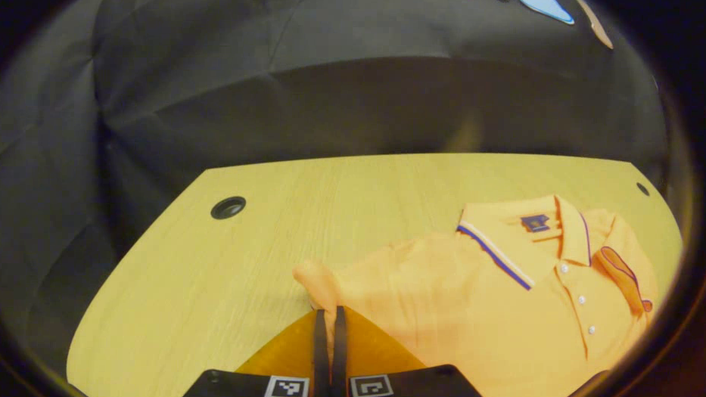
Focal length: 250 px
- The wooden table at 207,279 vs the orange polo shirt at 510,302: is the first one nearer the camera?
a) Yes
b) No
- b
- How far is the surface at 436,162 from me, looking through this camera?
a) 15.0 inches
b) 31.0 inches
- a
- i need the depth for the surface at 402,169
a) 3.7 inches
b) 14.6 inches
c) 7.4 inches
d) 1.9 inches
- b
